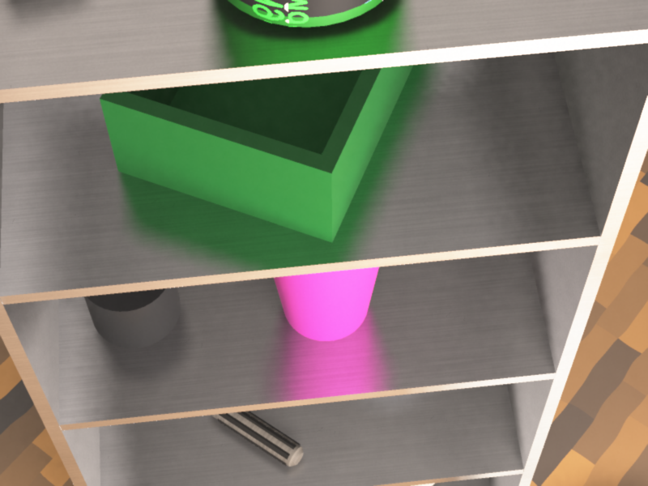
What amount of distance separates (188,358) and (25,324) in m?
0.117

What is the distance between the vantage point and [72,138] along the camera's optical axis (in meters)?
0.634

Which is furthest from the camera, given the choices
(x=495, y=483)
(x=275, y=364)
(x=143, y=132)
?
(x=495, y=483)

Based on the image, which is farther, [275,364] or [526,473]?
[526,473]

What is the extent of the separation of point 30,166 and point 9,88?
0.538ft

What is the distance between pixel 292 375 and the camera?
2.393 ft

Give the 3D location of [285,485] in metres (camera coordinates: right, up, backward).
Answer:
(-0.025, -0.158, -0.850)

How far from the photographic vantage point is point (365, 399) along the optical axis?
0.881 m

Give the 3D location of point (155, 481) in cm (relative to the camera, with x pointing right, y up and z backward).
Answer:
(-11.0, -15.5, -85.3)

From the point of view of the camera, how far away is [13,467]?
1022mm

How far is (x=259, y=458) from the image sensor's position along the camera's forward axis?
33.86 inches

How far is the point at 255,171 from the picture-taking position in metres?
0.576

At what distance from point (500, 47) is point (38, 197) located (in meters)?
0.249

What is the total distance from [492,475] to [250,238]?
1.085 feet

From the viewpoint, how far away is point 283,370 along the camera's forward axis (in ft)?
2.398

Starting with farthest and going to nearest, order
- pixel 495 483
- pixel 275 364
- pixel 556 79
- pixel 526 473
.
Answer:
1. pixel 495 483
2. pixel 526 473
3. pixel 275 364
4. pixel 556 79

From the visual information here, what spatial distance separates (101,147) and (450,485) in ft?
1.585

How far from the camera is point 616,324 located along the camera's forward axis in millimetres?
1081

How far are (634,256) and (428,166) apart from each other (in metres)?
0.537

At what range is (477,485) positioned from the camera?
1.002 metres

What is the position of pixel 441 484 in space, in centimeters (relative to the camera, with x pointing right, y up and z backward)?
(9.0, -18.5, -100.3)

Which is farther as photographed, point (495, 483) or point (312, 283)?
point (495, 483)

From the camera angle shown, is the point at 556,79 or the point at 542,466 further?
the point at 542,466
